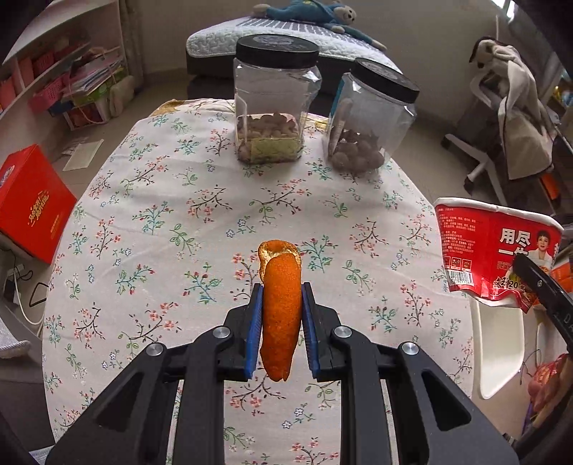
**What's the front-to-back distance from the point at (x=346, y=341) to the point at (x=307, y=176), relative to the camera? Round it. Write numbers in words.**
Twenty-two centimetres.

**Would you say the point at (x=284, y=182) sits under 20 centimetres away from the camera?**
No.

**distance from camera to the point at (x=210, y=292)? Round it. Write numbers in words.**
Twenty-one centimetres.

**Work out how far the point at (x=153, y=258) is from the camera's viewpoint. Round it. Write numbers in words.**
Twenty-two centimetres.

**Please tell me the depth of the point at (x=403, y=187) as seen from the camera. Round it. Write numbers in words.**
Thirty-three centimetres.

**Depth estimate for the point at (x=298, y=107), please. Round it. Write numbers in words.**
Twenty-three centimetres.

